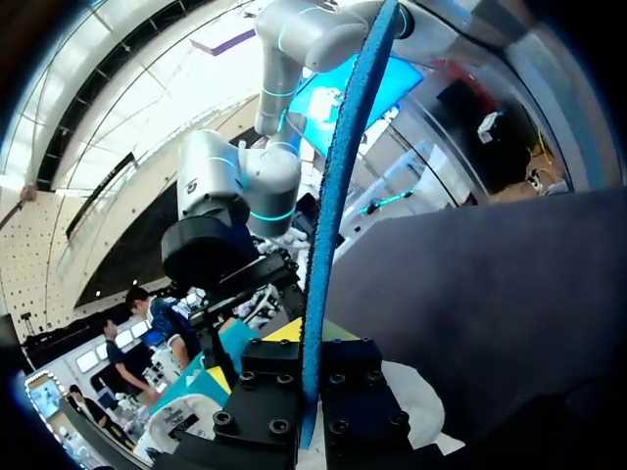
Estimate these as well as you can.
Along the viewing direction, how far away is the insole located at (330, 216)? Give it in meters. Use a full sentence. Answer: The camera sees the insole located at (330, 216) at a depth of 0.060 meters.
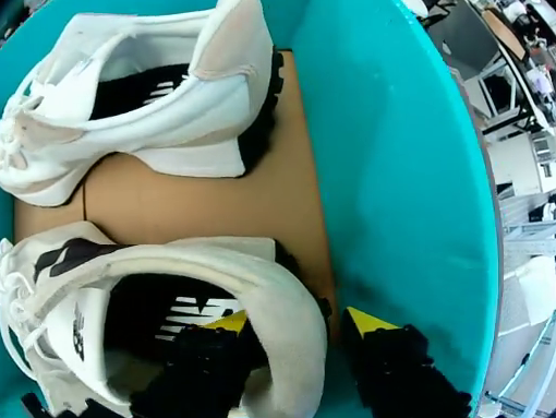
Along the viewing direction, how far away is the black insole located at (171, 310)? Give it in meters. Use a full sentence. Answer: The camera sees the black insole located at (171, 310) at a depth of 0.116 meters.
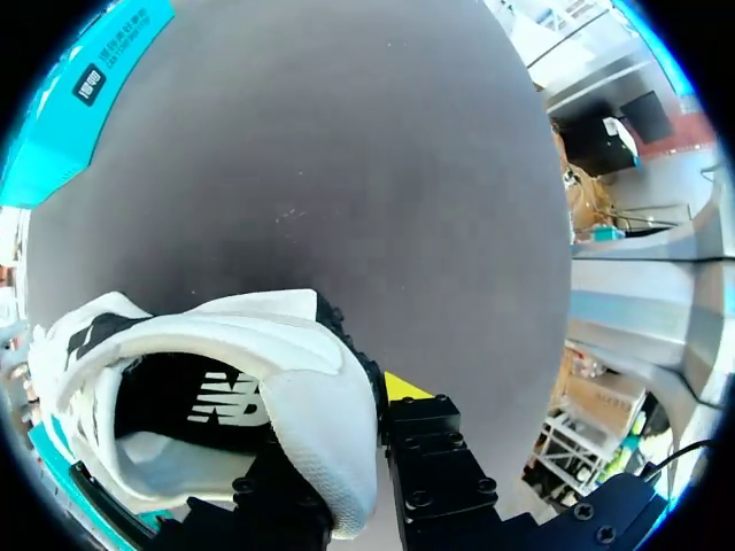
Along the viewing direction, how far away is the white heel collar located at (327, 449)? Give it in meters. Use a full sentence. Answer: The camera sees the white heel collar located at (327, 449) at a depth of 0.059 meters.
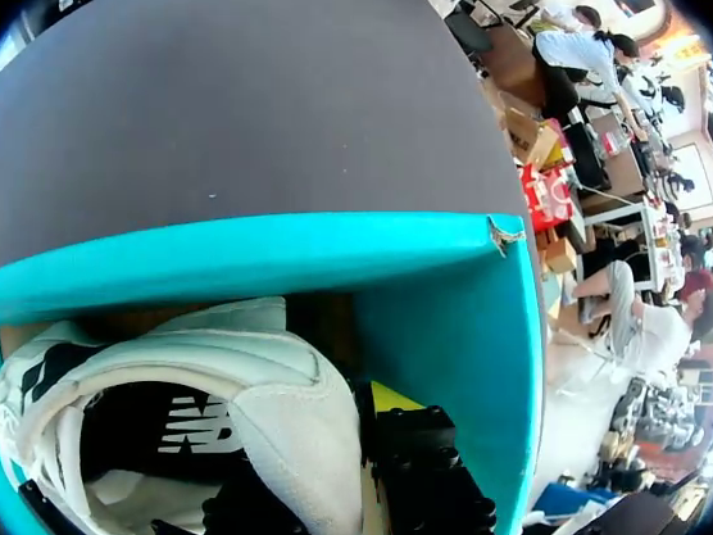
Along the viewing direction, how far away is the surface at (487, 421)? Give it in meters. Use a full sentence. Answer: The camera sees the surface at (487, 421) at a depth of 0.067 meters.
